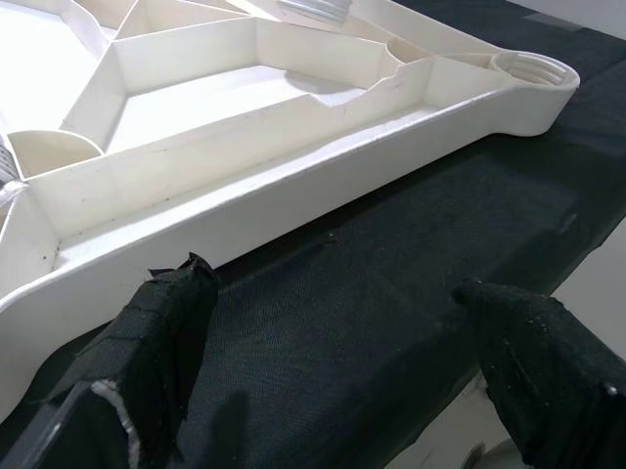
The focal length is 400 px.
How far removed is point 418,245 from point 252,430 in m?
0.108

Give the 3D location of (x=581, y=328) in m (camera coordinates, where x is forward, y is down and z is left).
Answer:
(0.072, 0.017, -0.048)

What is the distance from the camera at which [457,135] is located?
0.232 metres

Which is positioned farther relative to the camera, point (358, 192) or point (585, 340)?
point (358, 192)

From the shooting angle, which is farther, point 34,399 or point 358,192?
point 358,192

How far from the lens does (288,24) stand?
0.275 metres

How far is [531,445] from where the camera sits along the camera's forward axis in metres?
0.073

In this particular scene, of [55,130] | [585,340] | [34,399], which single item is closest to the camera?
[585,340]

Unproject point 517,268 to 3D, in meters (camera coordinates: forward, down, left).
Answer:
(0.185, 0.015, -0.093)

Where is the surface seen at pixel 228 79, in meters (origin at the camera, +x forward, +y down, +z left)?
(0.281, -0.110, 0.063)

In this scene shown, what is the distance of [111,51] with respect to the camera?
24.1 centimetres

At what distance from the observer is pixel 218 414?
130 millimetres

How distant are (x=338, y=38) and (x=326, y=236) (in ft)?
0.511

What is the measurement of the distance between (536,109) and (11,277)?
0.286 meters

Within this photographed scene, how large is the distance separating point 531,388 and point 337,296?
0.316 ft

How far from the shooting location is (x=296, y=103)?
0.203m

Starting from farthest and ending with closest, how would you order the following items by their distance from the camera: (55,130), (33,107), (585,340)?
(33,107) > (55,130) > (585,340)

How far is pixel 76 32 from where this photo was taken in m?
0.308

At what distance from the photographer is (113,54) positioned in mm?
243

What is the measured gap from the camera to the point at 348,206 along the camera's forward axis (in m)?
0.205

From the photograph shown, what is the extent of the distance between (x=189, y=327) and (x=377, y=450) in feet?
0.273

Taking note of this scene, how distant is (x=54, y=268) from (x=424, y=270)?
0.155m

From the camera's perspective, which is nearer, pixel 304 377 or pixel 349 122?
pixel 304 377
